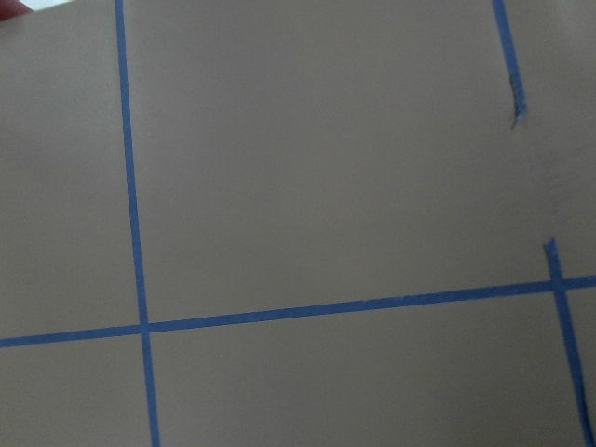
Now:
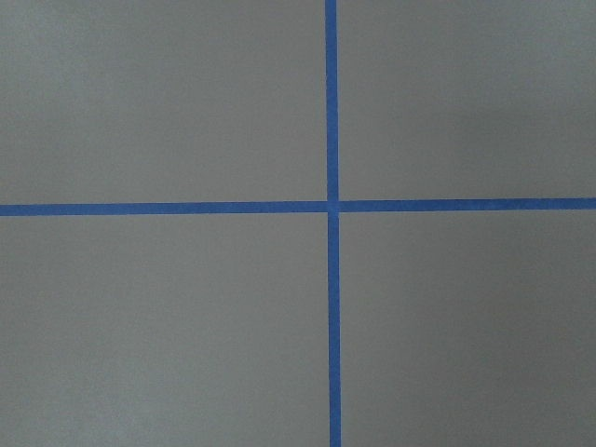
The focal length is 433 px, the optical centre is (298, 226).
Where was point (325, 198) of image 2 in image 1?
[138, 322]
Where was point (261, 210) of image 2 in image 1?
[93, 336]
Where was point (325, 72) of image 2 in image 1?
[130, 221]
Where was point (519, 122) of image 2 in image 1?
[282, 242]
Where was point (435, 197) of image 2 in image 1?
[222, 314]
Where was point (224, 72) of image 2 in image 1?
[61, 230]
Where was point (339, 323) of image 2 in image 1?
[157, 428]
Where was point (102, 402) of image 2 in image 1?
out of view
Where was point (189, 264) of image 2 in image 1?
[47, 383]
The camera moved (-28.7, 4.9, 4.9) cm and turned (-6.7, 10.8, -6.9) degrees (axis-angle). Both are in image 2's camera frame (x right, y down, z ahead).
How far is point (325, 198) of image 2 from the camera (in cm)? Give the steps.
In image 1: (138, 322)
Lens distortion: small
Without the rotation = (138, 322) rotated by (6.7, -10.8, 6.9) degrees = (32, 250)
Parallax in x = 32 − 325 = -293 px
Pixels from centre = 32 − 298 = -266 px
Depth = (focal length × move right − pixels from centre × move ahead) ÷ parallax = (433 × (-28.7) − (-266) × 4.9) ÷ (-293) = (-12427.1 − (-1303.4)) ÷ (-293) = -11123.7 ÷ (-293) = 38.0 cm
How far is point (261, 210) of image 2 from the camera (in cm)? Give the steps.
In image 1: (93, 336)
Lens distortion: small
Without the rotation = (93, 336) rotated by (6.7, -10.8, 6.9) degrees = (-23, 260)
Parallax in x = -23 − 261 = -284 px
Pixels from centre = -23 − 298 = -321 px
Depth = (focal length × move right − pixels from centre × move ahead) ÷ parallax = (433 × (-28.7) − (-321) × 4.9) ÷ (-284) = (-12427.1 − (-1572.9)) ÷ (-284) = -10854.2 ÷ (-284) = 38.2 cm
